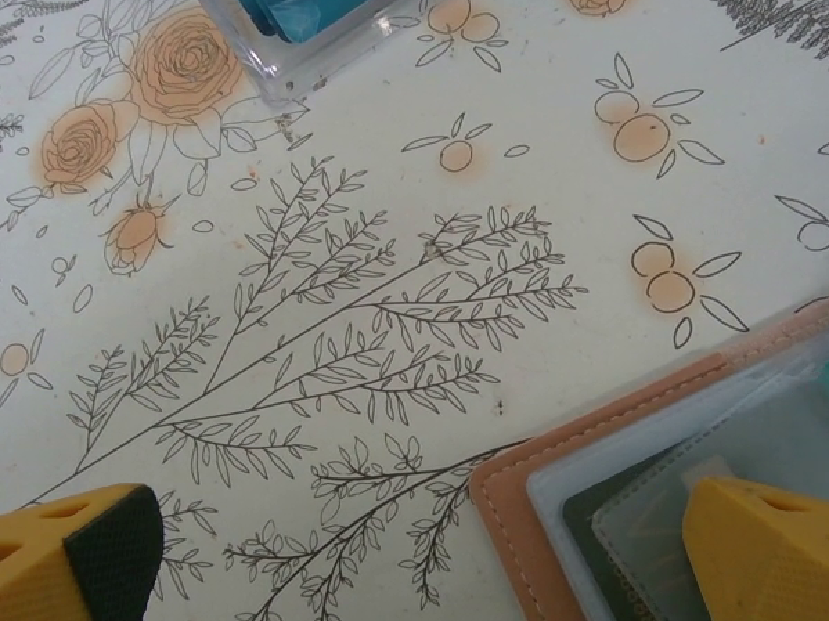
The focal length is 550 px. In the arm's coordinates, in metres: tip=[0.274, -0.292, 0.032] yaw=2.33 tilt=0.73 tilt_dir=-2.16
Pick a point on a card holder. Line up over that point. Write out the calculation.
Card holder: at (551, 609)
Going straight down, the gripper lands at: (443, 497)
Gap right in the picture ≈ 0.022 m
Gap up in the picture ≈ -0.021 m
Picture right, in the arm's axes = (cos(yaw), sin(yaw)) = (cos(2.33), sin(2.33)) = (-0.688, 0.725)
Picture up, in the arm's axes = (-sin(yaw), cos(yaw)) = (-0.725, -0.688)
Move = gap right · picture right + gap up · picture up = 0.022 · (-0.688, 0.725) + (-0.021) · (-0.725, -0.688) = (0.000, 0.030) m
Goal = tip + move = (0.274, -0.292) + (0.000, 0.030) = (0.274, -0.262) m
Length of the move = √(0.000² + 0.030²) = 0.030 m
Lined up before moving (within 0.02 m)? 0.030 ≥ 0.02, so no
